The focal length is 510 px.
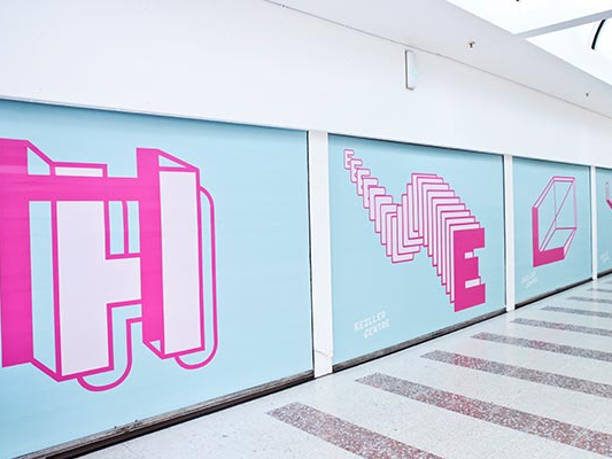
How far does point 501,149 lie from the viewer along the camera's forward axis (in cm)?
644

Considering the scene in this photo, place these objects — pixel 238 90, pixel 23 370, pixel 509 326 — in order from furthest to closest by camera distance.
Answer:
pixel 509 326, pixel 238 90, pixel 23 370

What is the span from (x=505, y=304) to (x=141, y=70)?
5.40 m

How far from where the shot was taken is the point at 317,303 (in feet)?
14.0

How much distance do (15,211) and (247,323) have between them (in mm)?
1711

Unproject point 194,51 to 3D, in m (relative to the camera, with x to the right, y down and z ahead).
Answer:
(-0.73, -1.17, 3.39)

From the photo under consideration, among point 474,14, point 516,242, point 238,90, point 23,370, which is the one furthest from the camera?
point 516,242

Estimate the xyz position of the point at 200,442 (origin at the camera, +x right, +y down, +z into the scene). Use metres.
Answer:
(-0.63, 1.28, 3.10)

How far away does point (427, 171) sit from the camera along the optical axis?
5482 mm

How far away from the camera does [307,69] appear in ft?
13.4

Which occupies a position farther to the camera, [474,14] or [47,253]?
[474,14]

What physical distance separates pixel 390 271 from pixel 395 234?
1.20 ft

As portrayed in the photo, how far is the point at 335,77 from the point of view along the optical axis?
4.33 m

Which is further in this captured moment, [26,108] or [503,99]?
[503,99]

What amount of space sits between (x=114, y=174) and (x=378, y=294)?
270cm

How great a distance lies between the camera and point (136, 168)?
10.7 feet

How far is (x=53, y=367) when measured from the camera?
2.93 meters

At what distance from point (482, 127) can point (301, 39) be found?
9.82 feet

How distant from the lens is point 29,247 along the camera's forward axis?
2.86m

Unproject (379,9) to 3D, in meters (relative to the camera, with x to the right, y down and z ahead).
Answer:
(0.60, -1.79, 4.15)

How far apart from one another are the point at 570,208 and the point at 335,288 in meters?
5.69

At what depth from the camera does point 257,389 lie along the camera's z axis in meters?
3.87

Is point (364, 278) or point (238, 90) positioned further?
point (364, 278)
